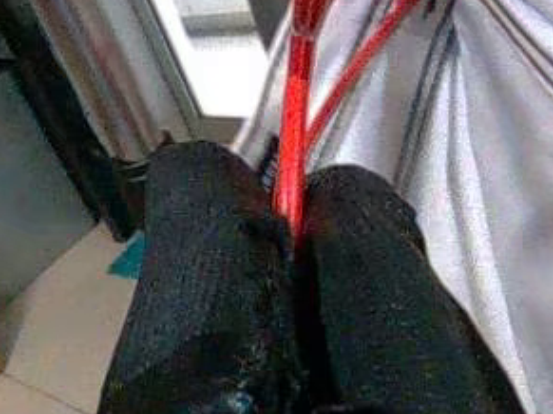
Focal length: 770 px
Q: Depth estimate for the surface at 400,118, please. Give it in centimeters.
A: Looks like 15.3 centimeters.
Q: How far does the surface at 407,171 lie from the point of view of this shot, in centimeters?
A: 15.6 centimeters, roughly.
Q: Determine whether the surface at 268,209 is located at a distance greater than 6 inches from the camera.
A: Nope.
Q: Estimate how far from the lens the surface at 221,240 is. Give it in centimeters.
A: It's 7.4 centimeters away.
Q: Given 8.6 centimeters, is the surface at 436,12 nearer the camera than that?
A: Nope.
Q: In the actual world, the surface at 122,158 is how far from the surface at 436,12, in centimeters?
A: Roughly 23.4 centimeters in a straight line.
